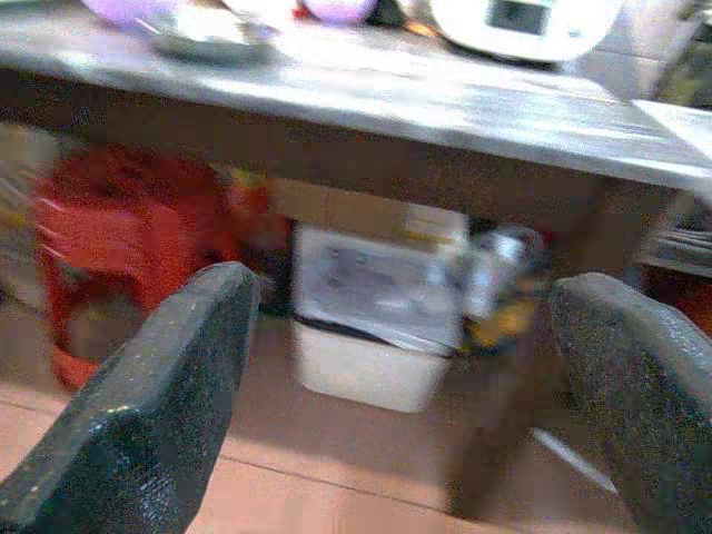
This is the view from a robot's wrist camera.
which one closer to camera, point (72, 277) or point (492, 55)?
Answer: point (492, 55)
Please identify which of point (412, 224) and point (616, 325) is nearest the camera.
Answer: point (616, 325)
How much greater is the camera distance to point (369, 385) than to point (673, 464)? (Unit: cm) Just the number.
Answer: 89.5
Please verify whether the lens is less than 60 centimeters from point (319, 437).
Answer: No.
